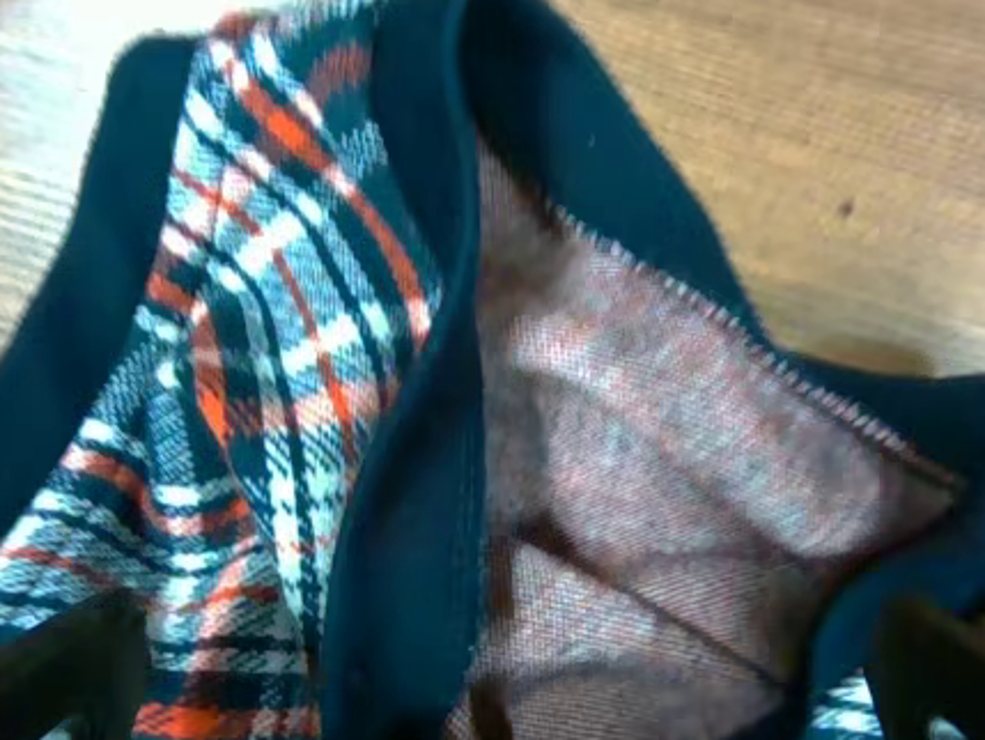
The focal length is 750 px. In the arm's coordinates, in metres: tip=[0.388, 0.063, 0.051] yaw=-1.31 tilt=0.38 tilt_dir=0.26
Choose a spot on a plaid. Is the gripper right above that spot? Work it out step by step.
Plaid: at (187, 506)
Spot straight below the gripper: (507, 505)
Gap right in the picture: about -0.064 m
Gap up in the picture: about 0.000 m
Picture right, in the arm's axes = (cos(yaw), sin(yaw)) = (cos(-1.31), sin(-1.31)) = (0.258, -0.966)
Picture up, in the arm's axes = (-sin(yaw), cos(yaw)) = (0.966, 0.258)
Move = gap right * picture right + gap up * picture up = -0.064 * (0.258, -0.966) + 0.000 * (0.966, 0.258) = (-0.017, 0.062) m
Target = tip + move = (0.388, 0.063) + (-0.017, 0.062) = (0.371, 0.125) m
Distance to move = sqrt((-0.017)^2 + 0.062^2) = 0.064 m
Lined up (within 0.02 m)? 0.064 >= 0.02, so no
